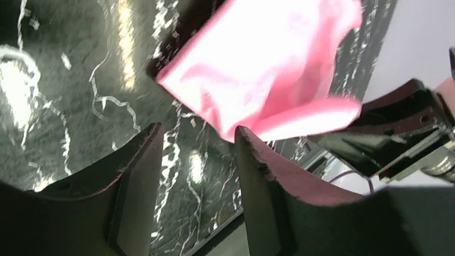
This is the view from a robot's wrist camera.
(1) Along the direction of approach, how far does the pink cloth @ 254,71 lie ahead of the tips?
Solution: 0.115 meters
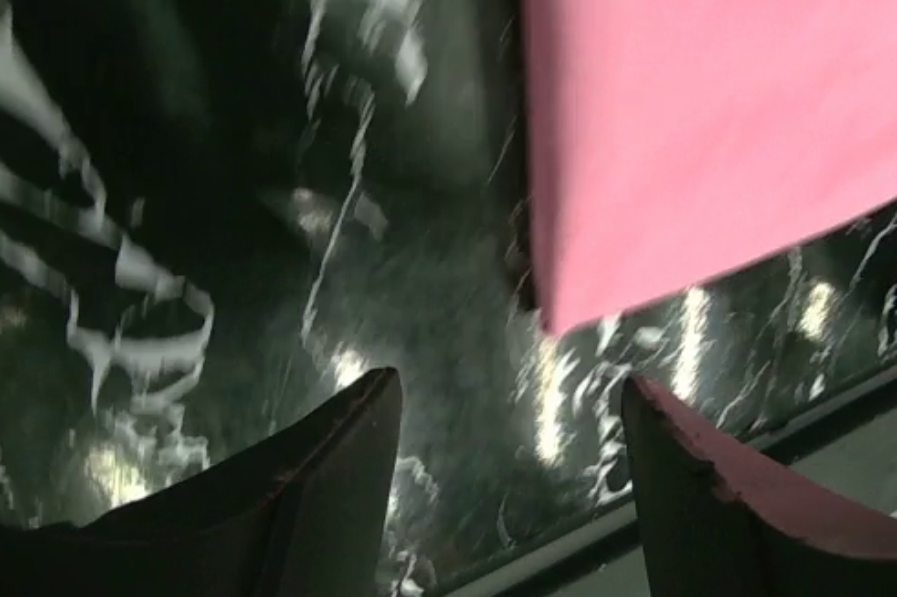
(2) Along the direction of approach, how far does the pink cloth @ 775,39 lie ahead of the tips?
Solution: 0.077 meters
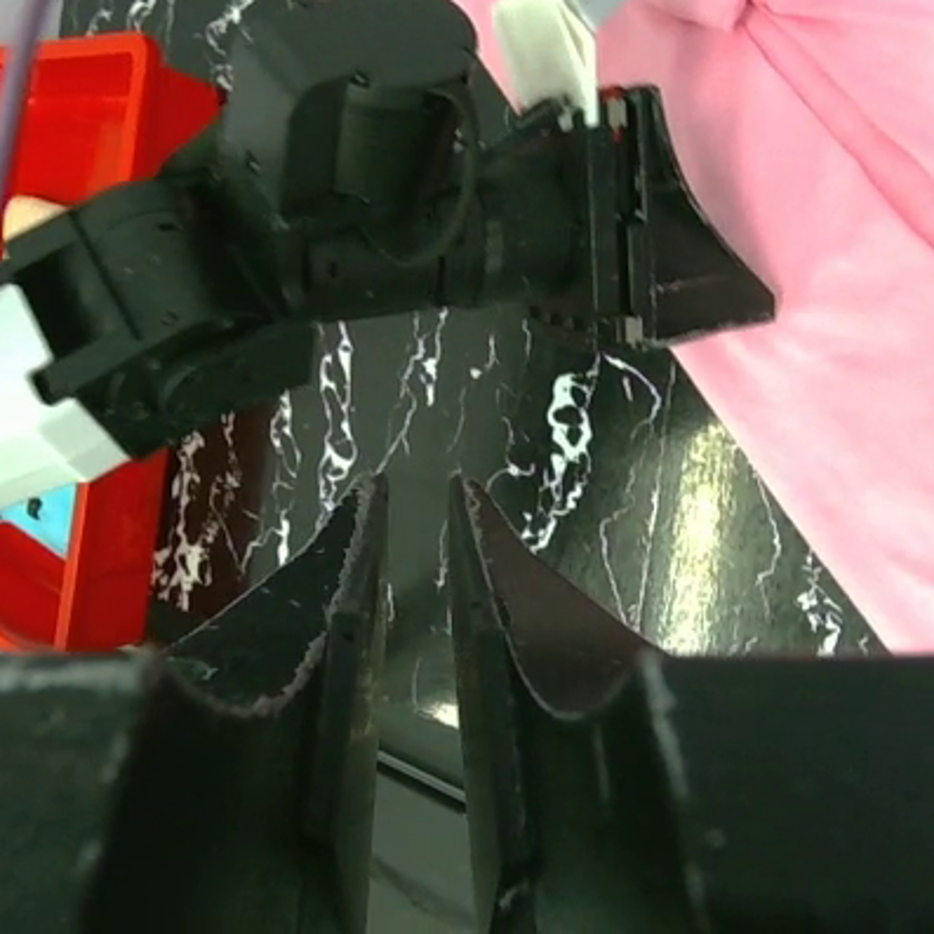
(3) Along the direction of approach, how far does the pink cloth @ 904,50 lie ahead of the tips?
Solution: 0.267 meters
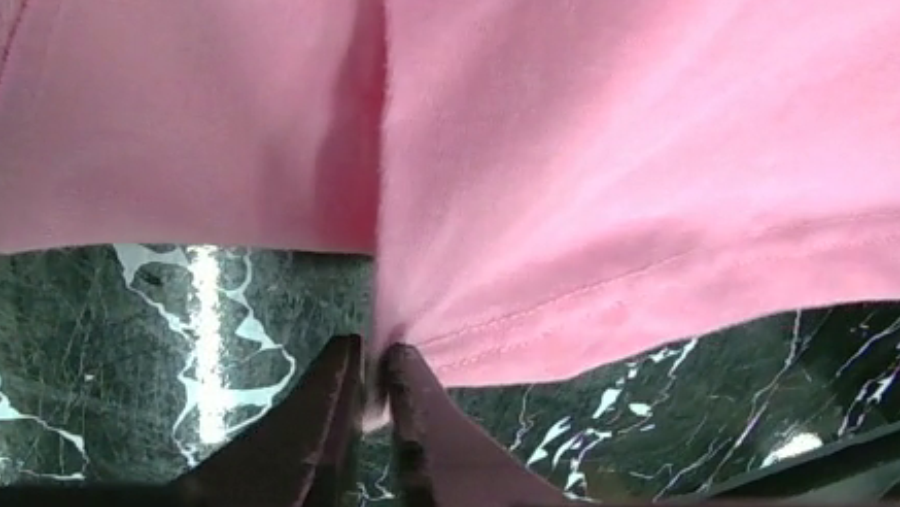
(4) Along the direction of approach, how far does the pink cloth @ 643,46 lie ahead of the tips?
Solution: 0.031 meters
